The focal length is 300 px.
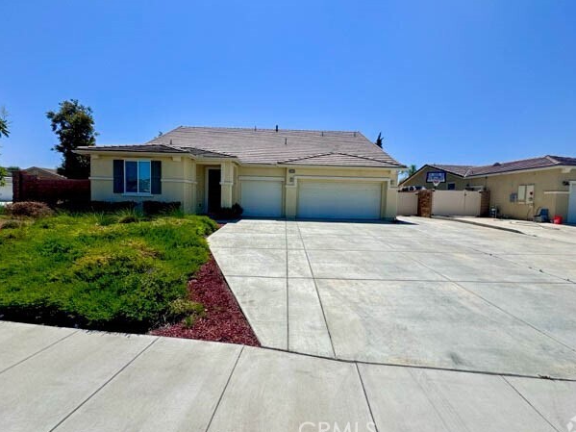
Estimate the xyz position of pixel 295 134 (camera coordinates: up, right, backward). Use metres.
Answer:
(6.25, 0.59, -22.70)

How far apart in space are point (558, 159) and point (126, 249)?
23201 mm

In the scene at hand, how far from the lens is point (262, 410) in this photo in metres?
2.38

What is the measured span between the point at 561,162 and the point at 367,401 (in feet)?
71.0

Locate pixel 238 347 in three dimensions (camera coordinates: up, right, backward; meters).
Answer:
(-1.46, -0.54, -3.32)

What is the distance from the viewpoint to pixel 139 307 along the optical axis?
3.92 m

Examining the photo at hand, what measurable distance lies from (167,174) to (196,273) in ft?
30.2

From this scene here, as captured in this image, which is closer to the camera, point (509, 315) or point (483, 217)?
point (509, 315)

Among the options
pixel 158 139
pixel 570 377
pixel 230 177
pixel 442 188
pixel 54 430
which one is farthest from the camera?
pixel 442 188

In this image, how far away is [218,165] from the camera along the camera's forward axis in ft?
55.7

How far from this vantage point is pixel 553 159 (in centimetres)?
1796

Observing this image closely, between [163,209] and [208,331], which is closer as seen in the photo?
[208,331]

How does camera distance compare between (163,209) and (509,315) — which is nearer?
(509,315)

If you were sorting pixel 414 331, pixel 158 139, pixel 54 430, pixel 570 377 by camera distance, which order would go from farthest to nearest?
pixel 158 139
pixel 414 331
pixel 570 377
pixel 54 430

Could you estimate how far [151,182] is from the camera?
13670 mm

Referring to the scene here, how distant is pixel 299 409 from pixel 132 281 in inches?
130

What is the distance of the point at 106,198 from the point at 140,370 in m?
13.1

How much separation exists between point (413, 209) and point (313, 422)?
2256 centimetres

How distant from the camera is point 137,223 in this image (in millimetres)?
9315

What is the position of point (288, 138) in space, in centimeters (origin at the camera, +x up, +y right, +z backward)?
(577, 7, -2200)

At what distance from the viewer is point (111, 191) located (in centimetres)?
1367

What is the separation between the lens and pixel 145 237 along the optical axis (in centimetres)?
748

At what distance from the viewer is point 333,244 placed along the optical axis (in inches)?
361
